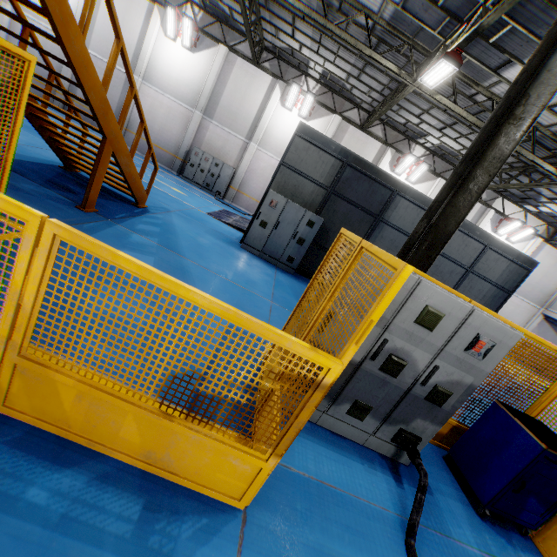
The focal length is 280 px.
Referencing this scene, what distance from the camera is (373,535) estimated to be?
256 centimetres

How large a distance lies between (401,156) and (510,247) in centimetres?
1058

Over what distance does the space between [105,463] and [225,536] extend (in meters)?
1.01

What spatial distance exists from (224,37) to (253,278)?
17.1 m

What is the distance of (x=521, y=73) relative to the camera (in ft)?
13.1

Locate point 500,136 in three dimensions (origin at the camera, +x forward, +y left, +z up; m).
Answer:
(3.97, -3.17, 2.03)

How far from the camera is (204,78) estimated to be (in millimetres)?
17141

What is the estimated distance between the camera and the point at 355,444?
3.55m

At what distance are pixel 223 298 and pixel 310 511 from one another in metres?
3.63

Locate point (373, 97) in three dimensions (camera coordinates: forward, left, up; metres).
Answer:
(15.56, -5.33, 10.09)

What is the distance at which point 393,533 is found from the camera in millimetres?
2686

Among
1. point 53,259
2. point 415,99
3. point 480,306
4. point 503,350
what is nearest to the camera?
point 53,259

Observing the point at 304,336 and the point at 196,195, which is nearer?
the point at 304,336

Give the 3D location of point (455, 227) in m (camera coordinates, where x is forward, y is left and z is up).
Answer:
(4.34, -2.76, 0.79)

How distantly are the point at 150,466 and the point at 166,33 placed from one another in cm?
2198

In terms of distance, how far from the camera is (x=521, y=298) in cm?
2066

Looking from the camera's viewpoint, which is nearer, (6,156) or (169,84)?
(6,156)

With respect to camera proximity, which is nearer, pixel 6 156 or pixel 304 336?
pixel 304 336

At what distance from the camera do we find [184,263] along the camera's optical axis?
6.02 metres

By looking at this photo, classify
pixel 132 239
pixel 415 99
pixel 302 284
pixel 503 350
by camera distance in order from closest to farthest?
pixel 503 350
pixel 132 239
pixel 302 284
pixel 415 99

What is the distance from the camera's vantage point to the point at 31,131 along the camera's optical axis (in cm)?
960

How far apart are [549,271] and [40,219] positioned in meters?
27.8

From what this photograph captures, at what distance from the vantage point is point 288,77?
1706 cm
